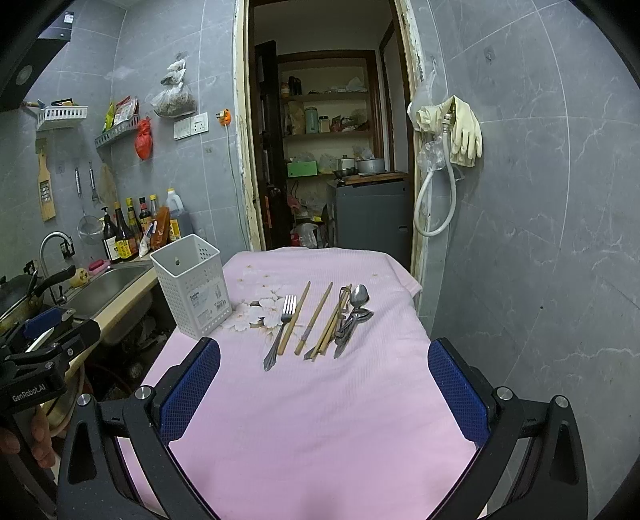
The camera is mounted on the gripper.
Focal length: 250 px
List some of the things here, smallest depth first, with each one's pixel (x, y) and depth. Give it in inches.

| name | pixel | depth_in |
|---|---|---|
| pink tablecloth | [368, 433] | 9.5 |
| white plastic basket | [189, 270] | 14.7 |
| metal fork | [290, 301] | 20.3 |
| cream rubber glove | [466, 134] | 23.0 |
| cream rubber glove | [429, 119] | 27.0 |
| red plastic bag | [143, 142] | 29.6 |
| white plastic jug | [181, 226] | 35.3 |
| green box | [305, 169] | 77.5 |

